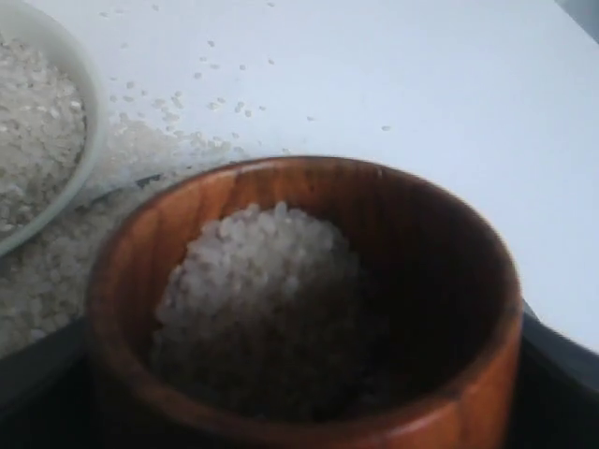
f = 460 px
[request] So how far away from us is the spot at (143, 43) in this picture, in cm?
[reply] 26.1 cm
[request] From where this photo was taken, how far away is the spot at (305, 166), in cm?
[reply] 11.4 cm
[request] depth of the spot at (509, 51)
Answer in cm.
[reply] 34.1 cm
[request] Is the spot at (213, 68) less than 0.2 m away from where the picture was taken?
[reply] No
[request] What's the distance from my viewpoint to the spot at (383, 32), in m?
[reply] 0.317 m
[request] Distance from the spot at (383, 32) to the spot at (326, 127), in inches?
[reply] 3.9 in
